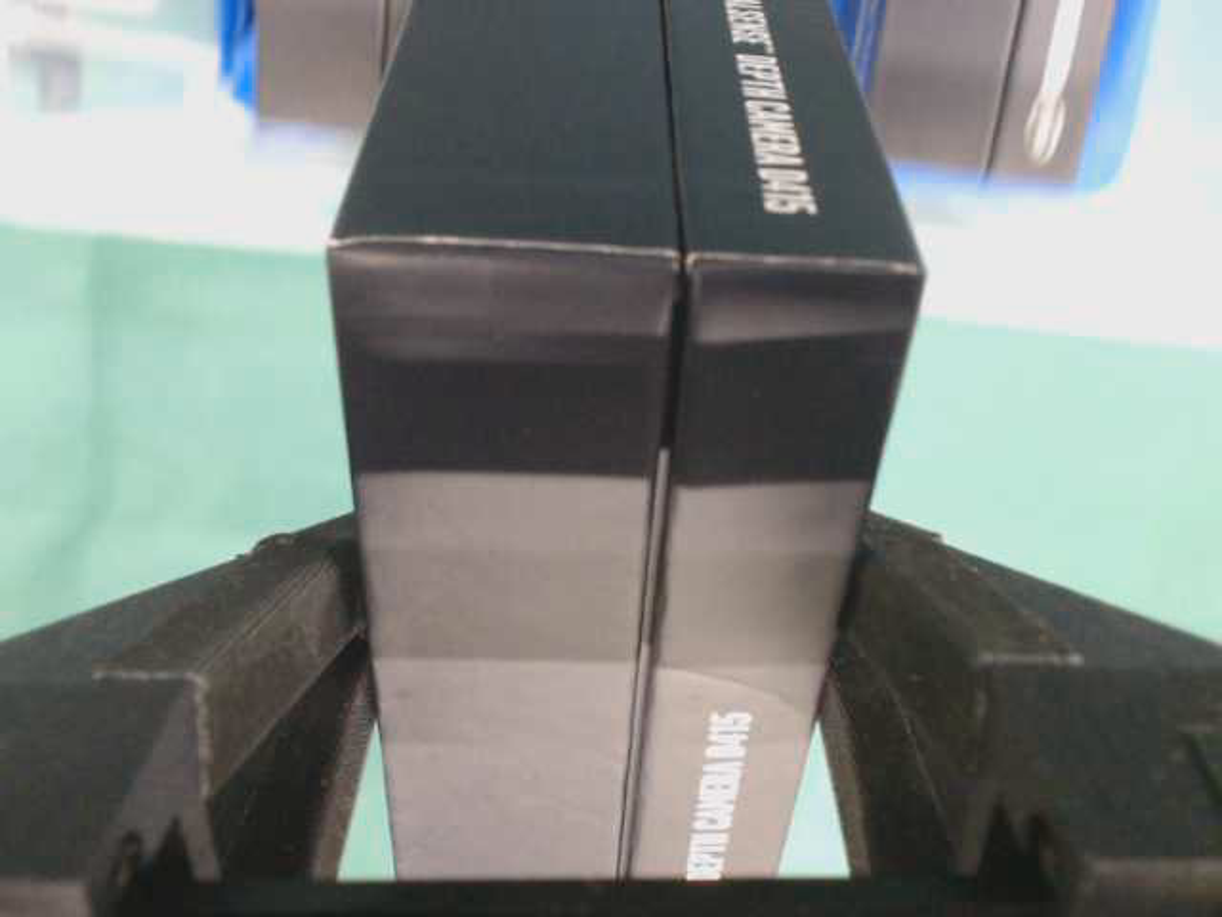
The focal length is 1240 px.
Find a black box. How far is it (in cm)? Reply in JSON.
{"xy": [506, 243], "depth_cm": 9.5}
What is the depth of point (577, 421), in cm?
10.5
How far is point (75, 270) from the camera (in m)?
0.44
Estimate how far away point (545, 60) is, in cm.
12.1
